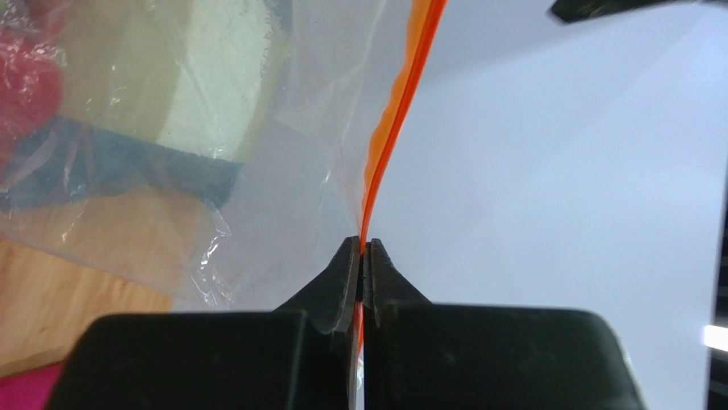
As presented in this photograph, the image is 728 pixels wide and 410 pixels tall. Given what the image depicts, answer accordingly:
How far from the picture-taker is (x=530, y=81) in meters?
0.681

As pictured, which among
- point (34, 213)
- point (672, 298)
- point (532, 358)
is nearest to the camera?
point (532, 358)

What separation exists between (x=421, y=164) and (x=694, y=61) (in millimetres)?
537

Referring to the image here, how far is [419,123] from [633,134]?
390 millimetres

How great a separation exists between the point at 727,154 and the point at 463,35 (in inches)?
20.40

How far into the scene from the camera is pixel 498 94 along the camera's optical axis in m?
0.682

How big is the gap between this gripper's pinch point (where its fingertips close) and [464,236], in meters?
0.550

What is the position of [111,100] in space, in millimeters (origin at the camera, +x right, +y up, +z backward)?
(-270, 112, -395)

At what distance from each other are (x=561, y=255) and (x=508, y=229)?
0.336ft

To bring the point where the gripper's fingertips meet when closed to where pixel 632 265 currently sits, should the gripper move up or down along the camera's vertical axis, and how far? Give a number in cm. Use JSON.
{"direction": "down", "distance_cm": 9.2}

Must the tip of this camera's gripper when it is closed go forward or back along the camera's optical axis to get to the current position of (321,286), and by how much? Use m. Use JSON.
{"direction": "back", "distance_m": 0.056}

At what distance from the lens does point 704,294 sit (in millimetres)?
637

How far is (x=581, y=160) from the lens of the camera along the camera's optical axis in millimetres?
662

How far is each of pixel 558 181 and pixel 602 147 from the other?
10.3 centimetres

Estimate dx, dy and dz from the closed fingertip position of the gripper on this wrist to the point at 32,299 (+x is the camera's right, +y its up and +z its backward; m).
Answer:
(-0.359, -0.088, -0.250)

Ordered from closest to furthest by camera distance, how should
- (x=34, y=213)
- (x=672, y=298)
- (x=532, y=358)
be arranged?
(x=532, y=358) < (x=34, y=213) < (x=672, y=298)

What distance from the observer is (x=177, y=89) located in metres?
0.432

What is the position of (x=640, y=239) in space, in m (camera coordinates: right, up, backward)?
(0.501, -0.063, -0.646)

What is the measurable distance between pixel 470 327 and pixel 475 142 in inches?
27.03

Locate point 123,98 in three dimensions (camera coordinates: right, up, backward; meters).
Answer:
(-0.261, 0.116, -0.402)

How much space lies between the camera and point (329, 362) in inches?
2.01

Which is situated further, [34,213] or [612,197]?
[612,197]

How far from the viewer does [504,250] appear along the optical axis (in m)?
0.657

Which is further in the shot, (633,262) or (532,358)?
(633,262)

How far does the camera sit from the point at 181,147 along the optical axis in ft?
1.499

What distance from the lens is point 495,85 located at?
684 mm

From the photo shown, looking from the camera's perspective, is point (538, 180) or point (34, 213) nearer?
point (34, 213)
